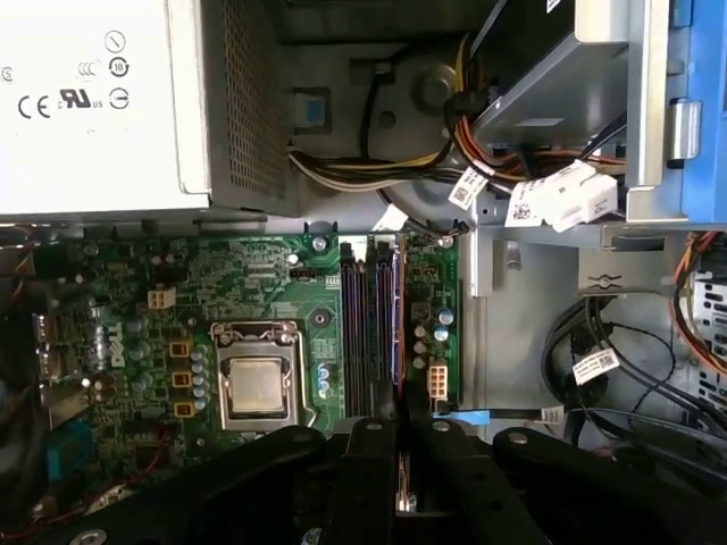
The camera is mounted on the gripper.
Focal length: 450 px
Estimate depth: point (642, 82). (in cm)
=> 10.5cm.
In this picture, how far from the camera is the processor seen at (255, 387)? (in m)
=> 0.262m.
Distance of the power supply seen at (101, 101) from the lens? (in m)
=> 0.111m.
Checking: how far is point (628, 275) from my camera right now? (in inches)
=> 8.6in.
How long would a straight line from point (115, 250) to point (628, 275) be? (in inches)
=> 10.9in.
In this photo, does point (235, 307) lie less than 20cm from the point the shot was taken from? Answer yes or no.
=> No.
